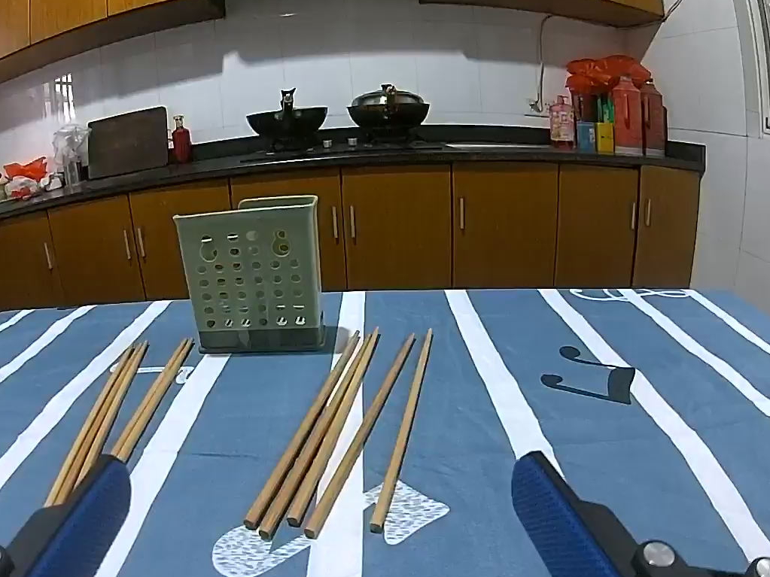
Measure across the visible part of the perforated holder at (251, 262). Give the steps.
Actual span ≈ 12.9 cm
Edge pixels: (187, 279), (319, 271)
Apparent span = sqrt((319 - 187)^2 + (279 - 271)^2) = 132 px
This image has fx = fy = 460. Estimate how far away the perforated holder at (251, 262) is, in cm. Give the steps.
Depth = focal length * actual span / apparent span = 460 * 12.9 / 132 = 45.0 cm
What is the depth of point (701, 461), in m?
0.238
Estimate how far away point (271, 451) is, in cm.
31.2
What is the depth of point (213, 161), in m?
1.797
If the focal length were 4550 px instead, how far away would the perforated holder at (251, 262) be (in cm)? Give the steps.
Depth = focal length * actual span / apparent span = 4550 * 12.9 / 132 = 444.7 cm
